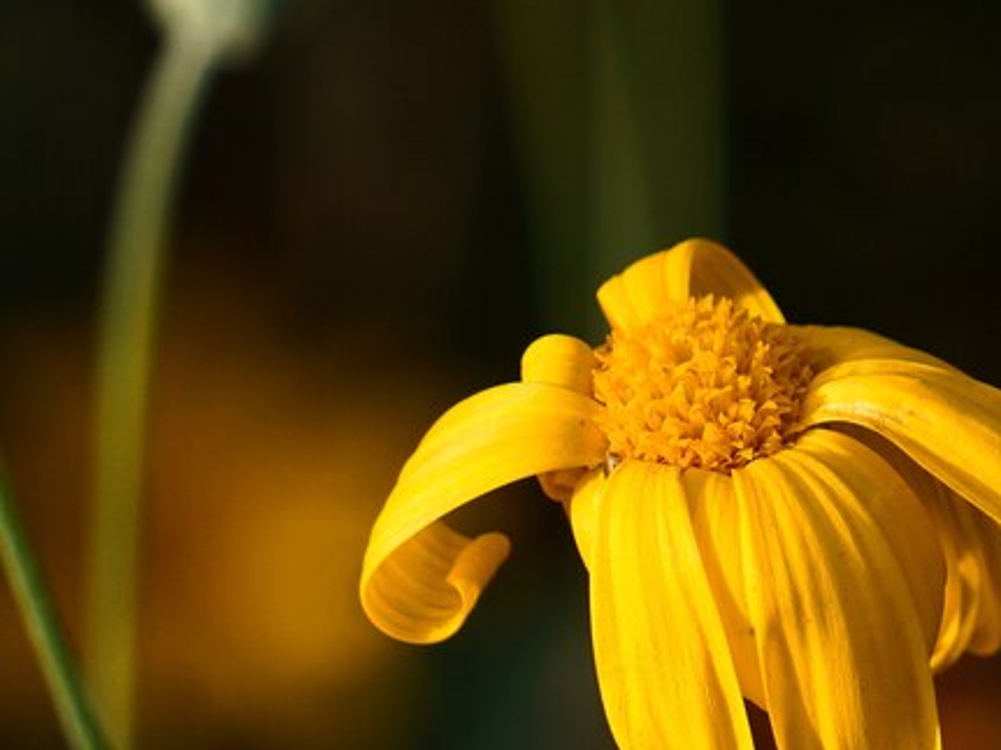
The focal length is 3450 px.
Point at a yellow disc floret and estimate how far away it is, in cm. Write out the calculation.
Position in the image: (700, 386)
Edge pixels: (595, 398), (811, 375)
Apparent size = √((811 - 595)² + (398 - 375)²) = 217 px
Actual size ≈ 1.2 cm
Depth = focal length × actual size / apparent size = 3450 × 1.2 / 217 = 19.1 cm
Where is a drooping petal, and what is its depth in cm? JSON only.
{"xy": [848, 653], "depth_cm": 17.9}
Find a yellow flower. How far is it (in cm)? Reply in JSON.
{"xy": [767, 546], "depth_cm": 18.0}
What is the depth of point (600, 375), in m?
0.194
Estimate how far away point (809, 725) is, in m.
0.179
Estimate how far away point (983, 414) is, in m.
0.184
